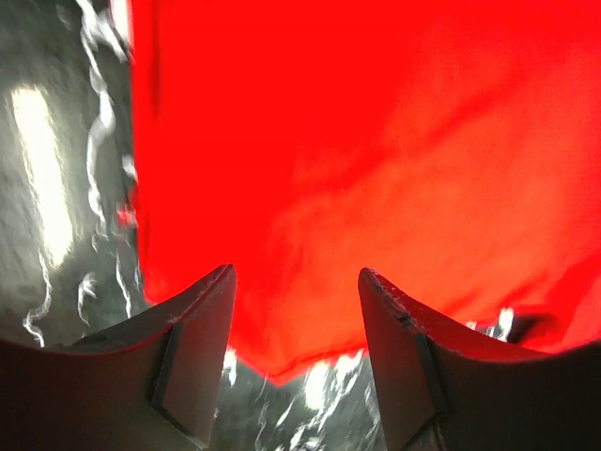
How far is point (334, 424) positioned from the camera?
31.7 centimetres

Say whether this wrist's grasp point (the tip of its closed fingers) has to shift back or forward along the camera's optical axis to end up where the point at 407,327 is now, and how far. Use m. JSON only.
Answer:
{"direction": "back", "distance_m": 0.062}

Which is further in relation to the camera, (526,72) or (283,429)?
(283,429)

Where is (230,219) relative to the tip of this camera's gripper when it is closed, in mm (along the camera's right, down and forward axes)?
(-36, -24, 46)

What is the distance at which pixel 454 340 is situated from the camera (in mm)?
77

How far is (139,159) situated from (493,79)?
20.4 cm

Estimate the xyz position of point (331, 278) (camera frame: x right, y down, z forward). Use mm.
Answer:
(19, 32, 240)

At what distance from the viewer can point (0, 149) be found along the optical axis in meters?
0.15

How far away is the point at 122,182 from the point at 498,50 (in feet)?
0.71

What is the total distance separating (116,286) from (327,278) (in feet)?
0.41

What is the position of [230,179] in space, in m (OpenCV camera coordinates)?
(-0.036, -0.025, 0.186)

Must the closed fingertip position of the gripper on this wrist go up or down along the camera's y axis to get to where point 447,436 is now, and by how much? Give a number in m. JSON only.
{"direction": "down", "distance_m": 0.019}

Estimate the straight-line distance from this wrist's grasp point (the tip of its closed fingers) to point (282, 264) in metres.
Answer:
0.07

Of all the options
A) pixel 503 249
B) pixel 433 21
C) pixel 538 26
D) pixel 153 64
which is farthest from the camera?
pixel 503 249

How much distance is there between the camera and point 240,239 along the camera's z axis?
0.666 ft

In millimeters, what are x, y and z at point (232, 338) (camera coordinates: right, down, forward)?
(-44, 69, 231)

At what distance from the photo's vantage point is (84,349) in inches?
2.45

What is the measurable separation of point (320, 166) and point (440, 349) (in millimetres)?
144

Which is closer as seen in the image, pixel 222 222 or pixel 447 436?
pixel 447 436

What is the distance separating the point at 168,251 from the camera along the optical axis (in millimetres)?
191

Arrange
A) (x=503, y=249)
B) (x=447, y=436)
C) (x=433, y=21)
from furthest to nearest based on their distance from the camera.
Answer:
(x=503, y=249) > (x=433, y=21) > (x=447, y=436)

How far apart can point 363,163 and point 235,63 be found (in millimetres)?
88

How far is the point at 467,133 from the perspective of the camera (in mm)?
229

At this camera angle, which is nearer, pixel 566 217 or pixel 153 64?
pixel 153 64

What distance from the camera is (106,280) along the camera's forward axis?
18.7 centimetres

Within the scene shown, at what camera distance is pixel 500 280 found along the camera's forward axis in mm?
308
